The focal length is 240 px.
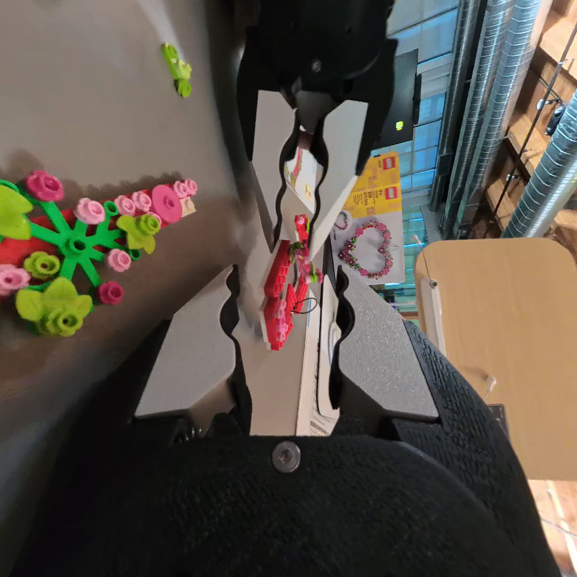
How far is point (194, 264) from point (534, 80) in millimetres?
6066

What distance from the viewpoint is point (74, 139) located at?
0.08 meters

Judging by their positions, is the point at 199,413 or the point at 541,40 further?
the point at 541,40

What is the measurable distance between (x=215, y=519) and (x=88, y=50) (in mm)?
150

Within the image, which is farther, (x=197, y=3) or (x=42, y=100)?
(x=197, y=3)

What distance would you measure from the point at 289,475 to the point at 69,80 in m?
0.14

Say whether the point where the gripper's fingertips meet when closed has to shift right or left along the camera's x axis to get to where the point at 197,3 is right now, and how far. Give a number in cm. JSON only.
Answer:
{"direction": "left", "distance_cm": 5.7}

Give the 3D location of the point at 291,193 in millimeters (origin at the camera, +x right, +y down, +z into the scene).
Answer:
(3, -116, 296)

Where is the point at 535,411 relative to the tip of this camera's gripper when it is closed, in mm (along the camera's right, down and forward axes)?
(347, 186, 186)

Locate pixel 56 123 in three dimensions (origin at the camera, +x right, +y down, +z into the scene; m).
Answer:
(-0.076, -0.054, 0.079)

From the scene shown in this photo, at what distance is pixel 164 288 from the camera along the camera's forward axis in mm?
113

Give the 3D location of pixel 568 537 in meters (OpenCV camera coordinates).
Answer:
(3.910, 3.470, 3.378)

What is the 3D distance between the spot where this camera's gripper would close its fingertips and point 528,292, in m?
0.43

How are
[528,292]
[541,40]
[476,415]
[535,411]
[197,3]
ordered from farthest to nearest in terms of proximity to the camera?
[541,40] > [528,292] > [535,411] > [197,3] > [476,415]

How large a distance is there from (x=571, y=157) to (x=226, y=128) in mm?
3551

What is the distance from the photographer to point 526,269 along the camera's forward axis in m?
0.38

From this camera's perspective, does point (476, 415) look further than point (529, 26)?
No

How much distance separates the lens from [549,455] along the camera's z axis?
32.8cm

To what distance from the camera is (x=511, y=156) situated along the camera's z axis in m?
4.43

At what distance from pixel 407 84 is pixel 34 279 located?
250.86 inches

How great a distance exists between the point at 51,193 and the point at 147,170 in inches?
2.14

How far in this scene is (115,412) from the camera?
0.204 feet

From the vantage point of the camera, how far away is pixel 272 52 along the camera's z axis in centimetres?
14.1

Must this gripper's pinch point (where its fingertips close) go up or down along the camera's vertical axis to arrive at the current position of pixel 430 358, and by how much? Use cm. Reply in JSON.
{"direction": "down", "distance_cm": 3.6}

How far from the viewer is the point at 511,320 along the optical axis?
36.4cm

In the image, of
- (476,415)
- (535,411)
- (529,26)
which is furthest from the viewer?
(529,26)

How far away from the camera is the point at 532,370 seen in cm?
34.9
